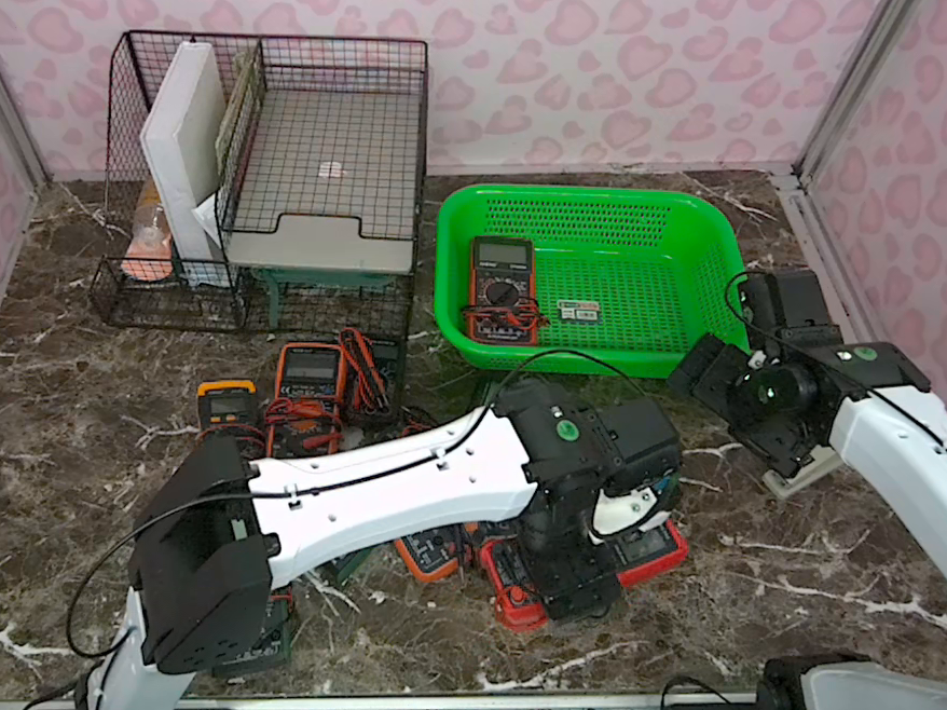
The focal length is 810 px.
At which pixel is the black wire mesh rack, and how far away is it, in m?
(256, 181), 1.064 m
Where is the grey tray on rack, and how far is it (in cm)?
(314, 167), 108.1 cm
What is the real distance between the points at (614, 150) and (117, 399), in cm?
80.6
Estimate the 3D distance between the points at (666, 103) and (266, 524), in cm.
94.3
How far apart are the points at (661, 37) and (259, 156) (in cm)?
56.9
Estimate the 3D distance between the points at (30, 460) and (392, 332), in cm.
45.8
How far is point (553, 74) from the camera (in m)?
1.144
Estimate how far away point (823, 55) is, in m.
1.116
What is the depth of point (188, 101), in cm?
93.6
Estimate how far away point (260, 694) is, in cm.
78.8
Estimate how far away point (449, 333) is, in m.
0.938
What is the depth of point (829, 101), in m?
1.168
